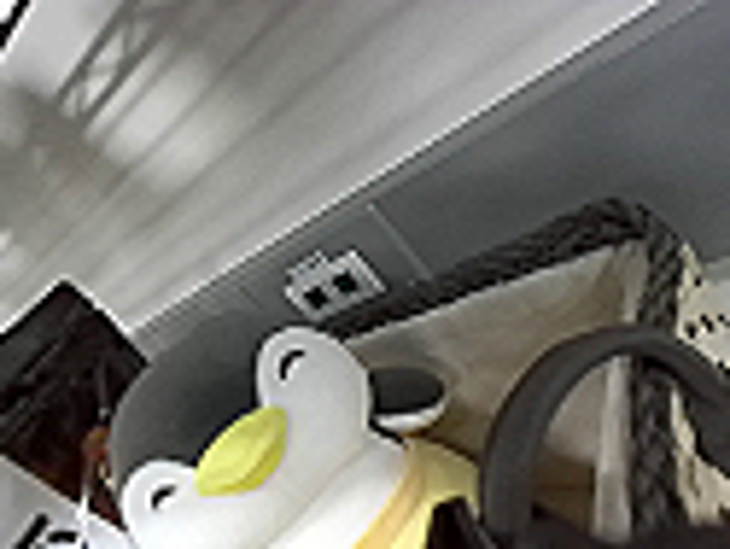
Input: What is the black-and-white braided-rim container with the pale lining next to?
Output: A plush penguin
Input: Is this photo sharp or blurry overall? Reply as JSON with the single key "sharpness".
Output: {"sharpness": "blurry"}
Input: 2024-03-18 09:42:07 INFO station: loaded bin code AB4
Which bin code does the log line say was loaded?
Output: The log line says bin code AB4 was loaded.
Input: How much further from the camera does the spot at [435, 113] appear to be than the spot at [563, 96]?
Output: 61 millimeters
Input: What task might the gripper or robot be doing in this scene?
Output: Unclear, perhaps handling a soft toy
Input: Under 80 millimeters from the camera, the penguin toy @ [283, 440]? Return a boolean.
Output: false
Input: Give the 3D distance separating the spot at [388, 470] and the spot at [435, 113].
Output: 205 millimeters
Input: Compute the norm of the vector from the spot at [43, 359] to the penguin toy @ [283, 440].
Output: 189 millimeters
